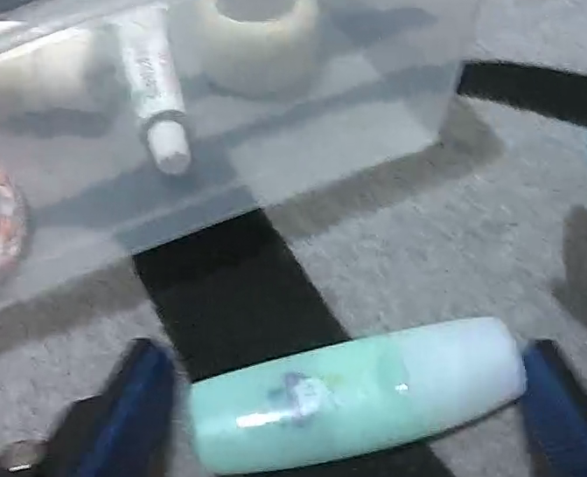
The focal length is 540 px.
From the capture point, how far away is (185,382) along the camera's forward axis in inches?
4.74

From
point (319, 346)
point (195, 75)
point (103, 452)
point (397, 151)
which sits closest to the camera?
point (103, 452)

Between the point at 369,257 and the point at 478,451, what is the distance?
0.056 metres

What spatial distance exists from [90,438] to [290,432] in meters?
0.039

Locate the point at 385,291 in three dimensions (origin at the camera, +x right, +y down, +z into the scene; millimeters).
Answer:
(23, 13, 132)

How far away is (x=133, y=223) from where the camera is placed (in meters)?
0.128

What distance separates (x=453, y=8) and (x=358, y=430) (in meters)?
0.097

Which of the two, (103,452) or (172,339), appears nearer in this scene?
(103,452)

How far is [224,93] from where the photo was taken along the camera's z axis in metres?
0.107

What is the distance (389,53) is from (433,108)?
32 mm

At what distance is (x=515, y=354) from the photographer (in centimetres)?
10.9

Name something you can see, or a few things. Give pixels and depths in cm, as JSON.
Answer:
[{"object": "green tube", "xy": [356, 399], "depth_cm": 10.2}]

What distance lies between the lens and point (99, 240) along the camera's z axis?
127 mm

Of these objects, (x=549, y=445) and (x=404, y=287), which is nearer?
(x=549, y=445)

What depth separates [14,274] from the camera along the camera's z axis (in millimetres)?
122

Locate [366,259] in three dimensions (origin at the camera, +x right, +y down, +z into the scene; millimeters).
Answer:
(19, 5, 137)

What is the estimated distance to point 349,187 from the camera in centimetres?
15.0

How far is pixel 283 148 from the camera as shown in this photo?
131 millimetres
